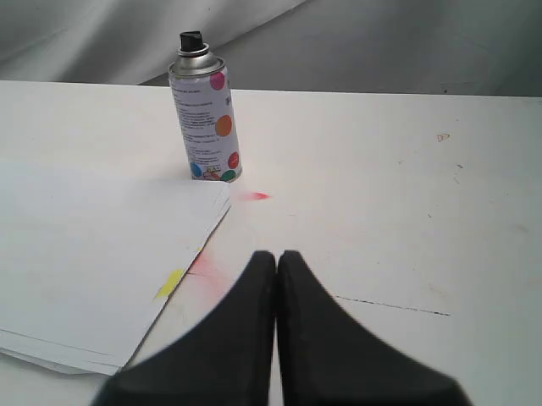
1. To grasp the spray can at 205,118, what opening width is needed? Reply in plain English.
The span of the spray can at 205,118 from edge to edge is 5.7 cm.
2. How long is the spray can at 205,118 from one end to the other? Reply in plain English.
The longest visible dimension of the spray can at 205,118 is 15.8 cm.
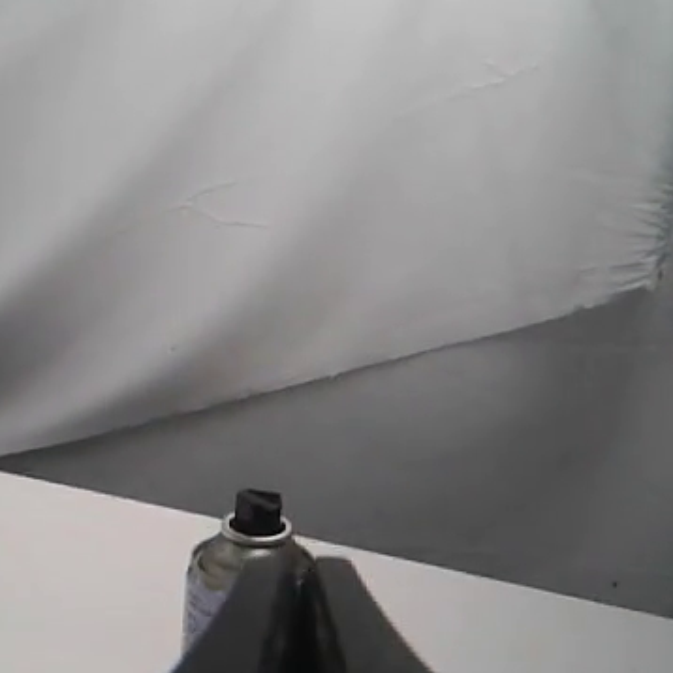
3. To grasp the nozzle at 256,508, what opening width is needed? Reply in plain English.
The span of the nozzle at 256,508 from edge to edge is 2.2 cm.
